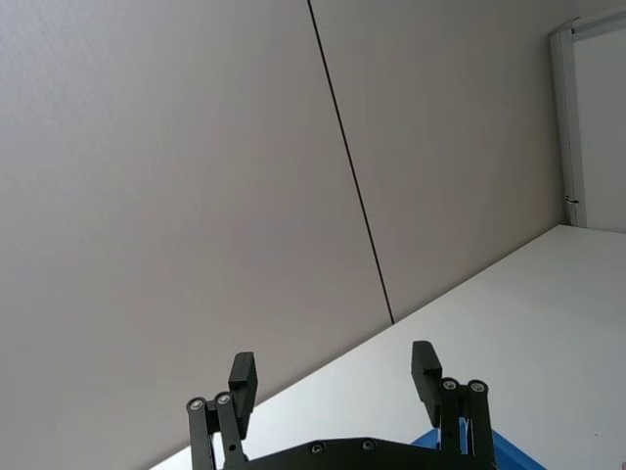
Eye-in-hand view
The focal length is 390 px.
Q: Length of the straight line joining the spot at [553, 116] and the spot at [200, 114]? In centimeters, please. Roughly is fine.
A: Around 64 centimeters.
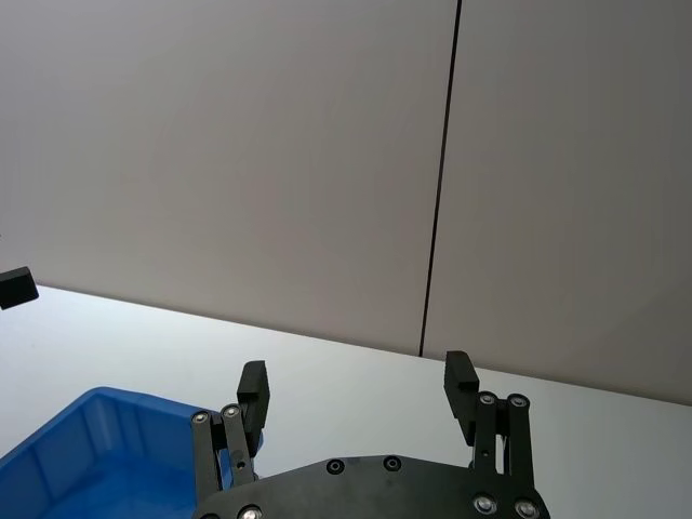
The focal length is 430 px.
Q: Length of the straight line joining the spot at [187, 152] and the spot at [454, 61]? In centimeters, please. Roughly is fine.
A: Around 36 centimeters.
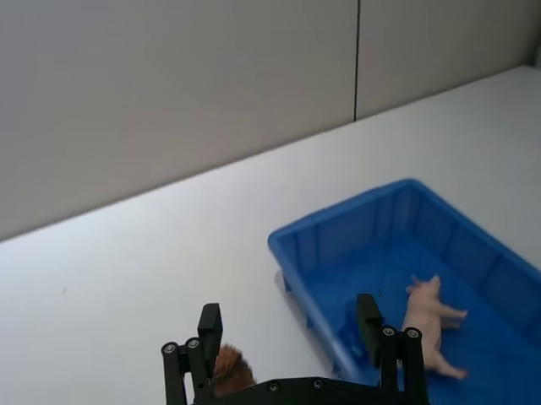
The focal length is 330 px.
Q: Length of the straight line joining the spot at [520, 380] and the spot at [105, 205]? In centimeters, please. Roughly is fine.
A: Around 52 centimeters.
